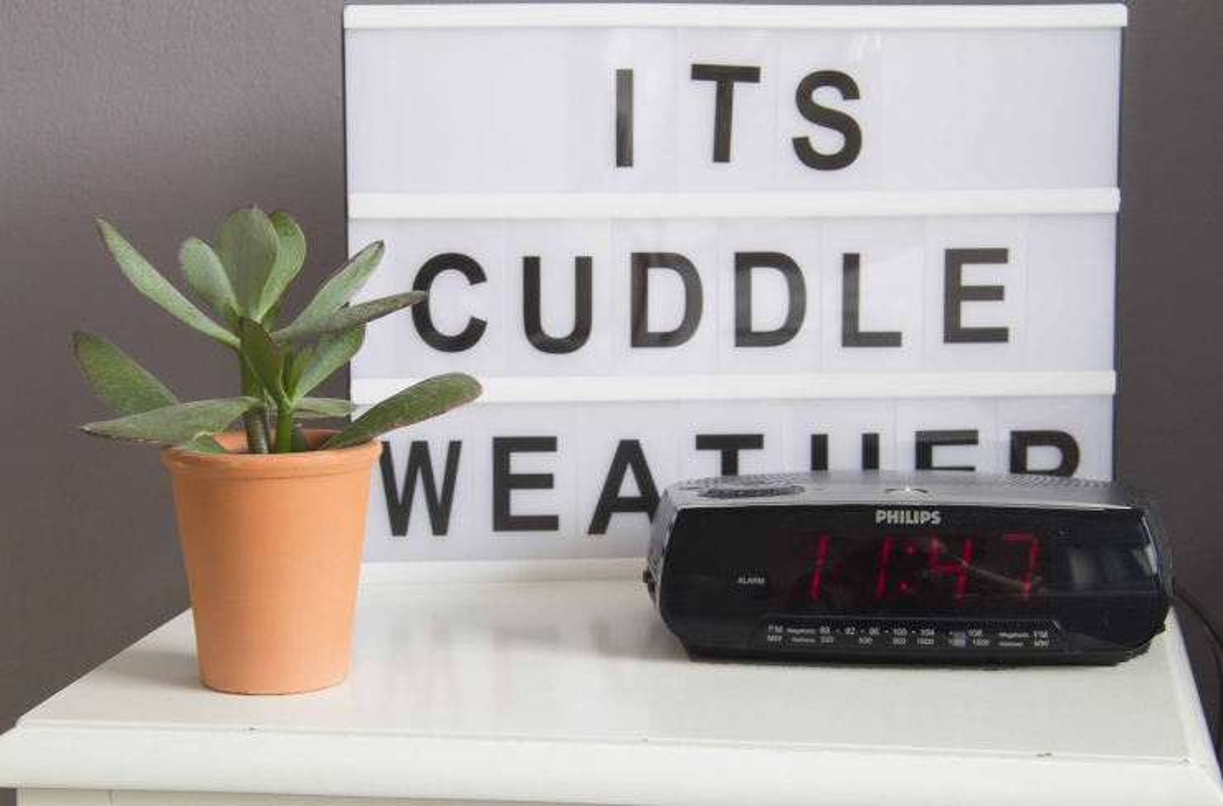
The distance between the camera and the terracotta plant pot comes out to 19.5 in.
Between the black letter on sign @ <828, 121> and the succulent plant, the greater distance from the camera belongs to the black letter on sign.
Taking depth into account, the black letter on sign @ <828, 121> and the succulent plant @ <255, 344> are 11.1 in apart.
The distance from the terracotta plant pot @ <271, 560> to the red led display @ <909, 570> is 8.5 in.
